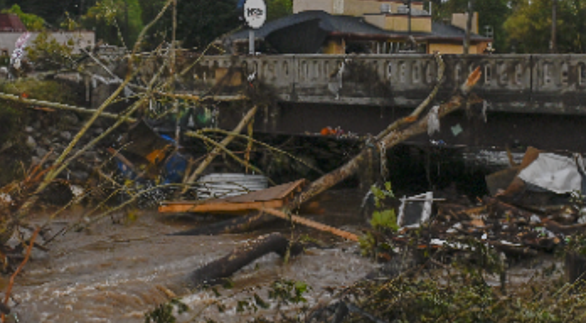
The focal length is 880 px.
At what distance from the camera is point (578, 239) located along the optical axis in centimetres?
1002

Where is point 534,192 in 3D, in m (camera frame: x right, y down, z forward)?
(4.15, 0.52, 15.57)

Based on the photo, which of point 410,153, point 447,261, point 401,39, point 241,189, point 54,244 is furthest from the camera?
point 401,39

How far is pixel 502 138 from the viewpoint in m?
16.7

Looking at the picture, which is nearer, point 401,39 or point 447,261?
point 447,261

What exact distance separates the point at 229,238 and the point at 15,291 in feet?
14.7

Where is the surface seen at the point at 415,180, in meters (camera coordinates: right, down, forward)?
(2.90, 0.45, 21.34)

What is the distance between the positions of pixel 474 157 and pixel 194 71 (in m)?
8.24

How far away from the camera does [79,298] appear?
11330 mm

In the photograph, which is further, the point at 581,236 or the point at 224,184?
the point at 224,184

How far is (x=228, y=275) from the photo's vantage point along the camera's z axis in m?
12.1

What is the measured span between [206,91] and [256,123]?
155cm

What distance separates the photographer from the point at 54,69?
23632 mm

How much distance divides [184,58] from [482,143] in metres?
7.28

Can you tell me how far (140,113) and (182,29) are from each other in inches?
1117

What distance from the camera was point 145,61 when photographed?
58.8 feet

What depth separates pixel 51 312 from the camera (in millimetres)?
10746

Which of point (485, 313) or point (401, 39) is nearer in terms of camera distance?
point (485, 313)

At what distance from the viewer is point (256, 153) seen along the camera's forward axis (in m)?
21.7

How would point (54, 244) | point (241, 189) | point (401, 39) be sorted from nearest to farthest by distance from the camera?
1. point (54, 244)
2. point (241, 189)
3. point (401, 39)

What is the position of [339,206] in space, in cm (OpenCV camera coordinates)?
(97, 94, 1889)

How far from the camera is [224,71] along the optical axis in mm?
20836

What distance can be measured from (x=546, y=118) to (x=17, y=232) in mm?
9444
